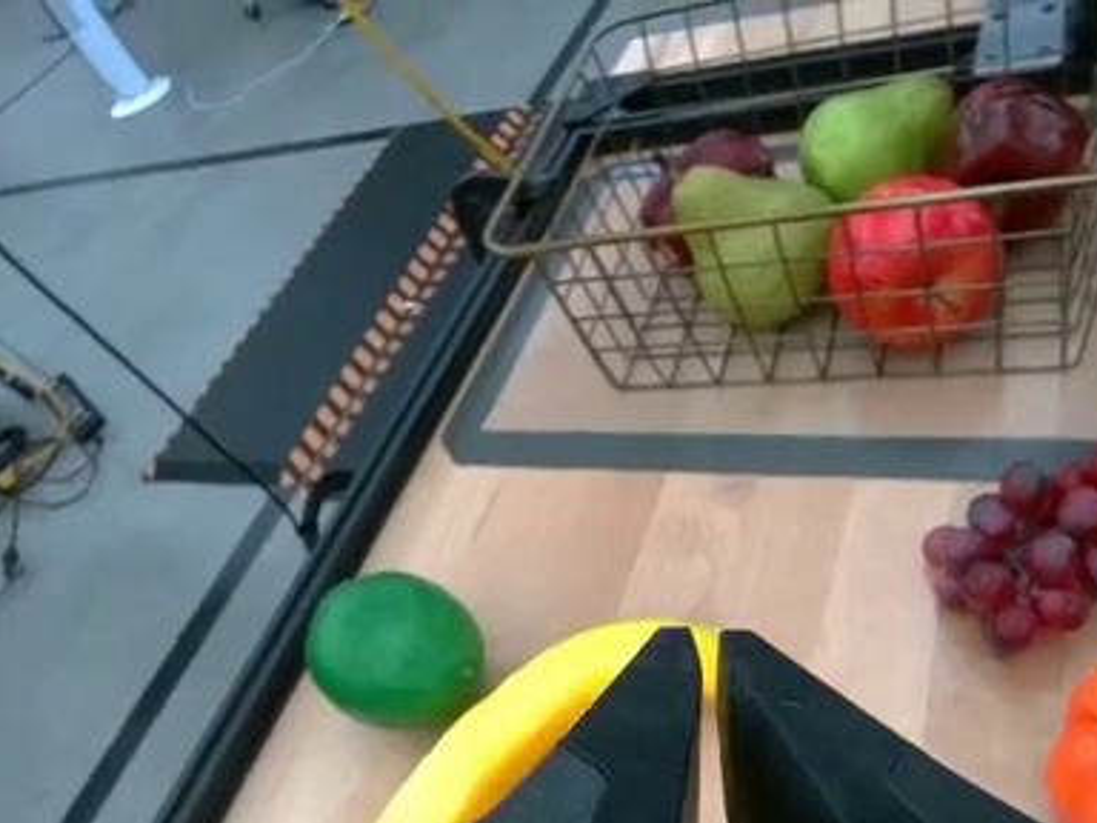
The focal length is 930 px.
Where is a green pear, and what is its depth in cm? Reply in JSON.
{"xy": [878, 130], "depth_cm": 48.8}
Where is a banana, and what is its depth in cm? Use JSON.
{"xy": [509, 730], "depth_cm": 36.7}
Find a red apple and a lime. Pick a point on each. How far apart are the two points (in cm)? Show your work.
Red apple: pixel (889, 301), depth ≈ 42.9 cm
Lime: pixel (395, 652), depth ≈ 38.0 cm
Offset in the image plane ≈ 26.8 cm
Depth offset = 42.9 - 38.0 = 4.9 cm
Total distance = √(offset in the image plane² + depth offset²) = √(26.8² + 4.9²) = 27.2 cm
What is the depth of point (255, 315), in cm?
250.6
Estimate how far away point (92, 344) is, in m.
2.730
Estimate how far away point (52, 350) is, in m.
2.776
